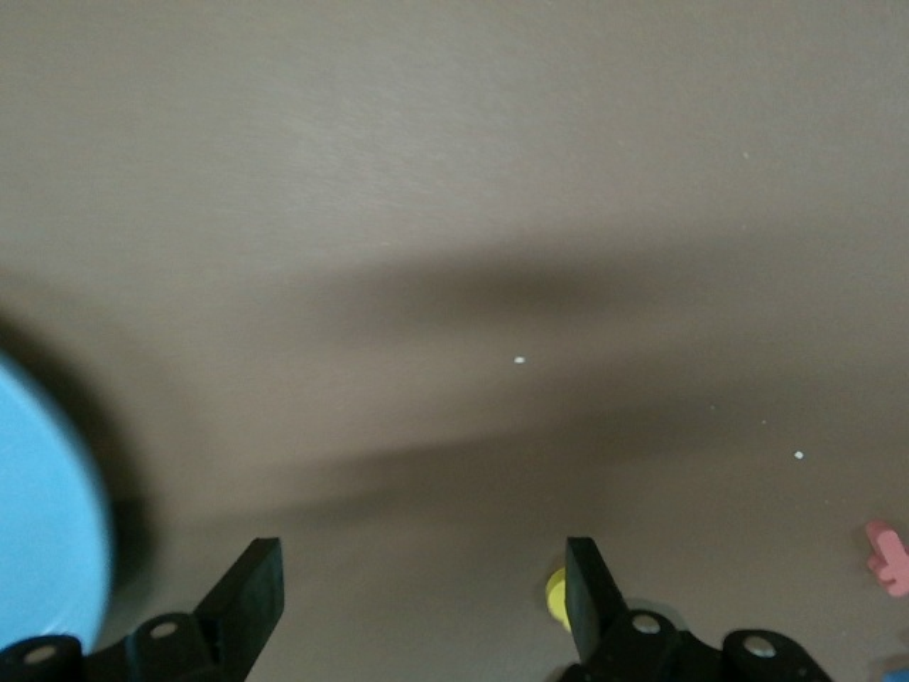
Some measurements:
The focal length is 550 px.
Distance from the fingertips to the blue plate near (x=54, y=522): 6.4 inches.
